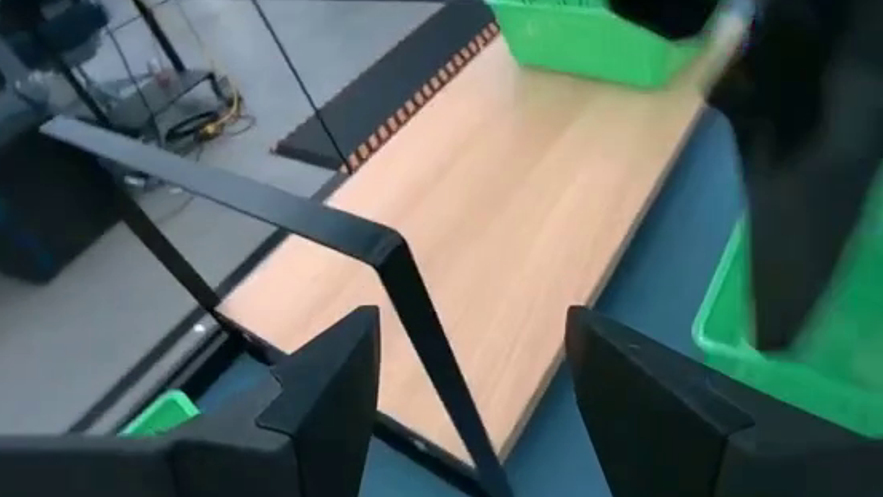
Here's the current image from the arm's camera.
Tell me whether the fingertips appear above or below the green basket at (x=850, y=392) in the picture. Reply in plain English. The fingertips appear above the green basket at (x=850, y=392) in the picture.
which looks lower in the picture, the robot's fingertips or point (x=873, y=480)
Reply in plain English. In the picture, point (x=873, y=480) appears lower than the robot's fingertips.
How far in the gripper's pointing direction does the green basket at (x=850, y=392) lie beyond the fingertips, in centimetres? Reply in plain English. In the gripper's forward direction, the gap from the tips to the green basket at (x=850, y=392) measures 6.0 centimetres.
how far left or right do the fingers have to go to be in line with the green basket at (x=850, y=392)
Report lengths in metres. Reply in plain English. The sideways correction needed to align the end effector with the green basket at (x=850, y=392) is 0.143 metres right.
